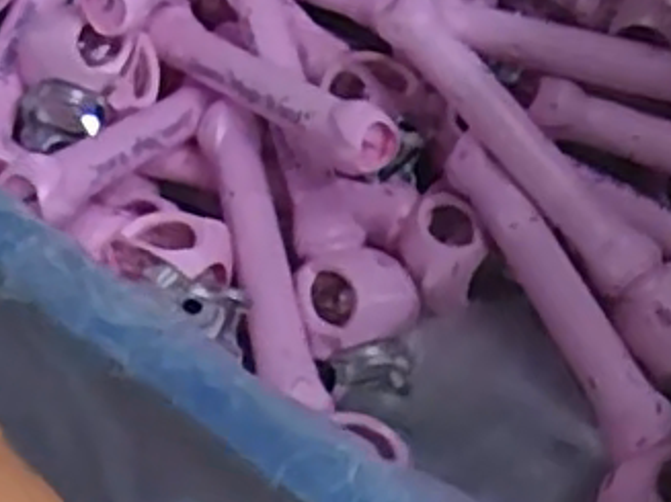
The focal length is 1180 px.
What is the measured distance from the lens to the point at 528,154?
0.83m

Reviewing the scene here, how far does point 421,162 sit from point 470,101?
0.11m

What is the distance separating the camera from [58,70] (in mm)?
838

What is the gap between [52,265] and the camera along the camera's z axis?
41.7cm

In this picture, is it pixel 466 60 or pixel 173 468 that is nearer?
pixel 173 468

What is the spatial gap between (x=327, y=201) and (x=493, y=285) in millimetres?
146

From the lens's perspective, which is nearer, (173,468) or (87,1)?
(173,468)

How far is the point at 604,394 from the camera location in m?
0.74

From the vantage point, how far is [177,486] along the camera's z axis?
0.38m

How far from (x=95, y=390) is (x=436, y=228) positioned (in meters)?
0.49

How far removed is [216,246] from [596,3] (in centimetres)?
36.1

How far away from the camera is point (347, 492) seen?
35.2cm

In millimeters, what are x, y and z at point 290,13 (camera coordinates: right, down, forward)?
(-36, -193, 940)

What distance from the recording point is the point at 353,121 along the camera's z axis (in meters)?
0.79

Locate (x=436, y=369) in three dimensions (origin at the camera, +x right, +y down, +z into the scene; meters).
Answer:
(0.071, 0.082, 0.826)

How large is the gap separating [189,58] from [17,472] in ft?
1.86

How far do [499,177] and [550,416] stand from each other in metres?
0.17

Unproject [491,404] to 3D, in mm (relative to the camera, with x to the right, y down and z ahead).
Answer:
(105, 102, 795)

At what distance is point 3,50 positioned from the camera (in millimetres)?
870

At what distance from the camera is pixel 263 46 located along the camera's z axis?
0.90m
